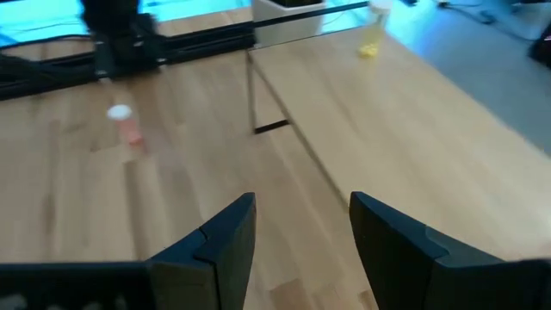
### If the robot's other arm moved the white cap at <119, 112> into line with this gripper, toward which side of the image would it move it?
Right

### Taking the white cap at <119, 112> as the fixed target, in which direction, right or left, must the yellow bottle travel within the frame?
Left

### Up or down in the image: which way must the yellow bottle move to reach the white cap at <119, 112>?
Down

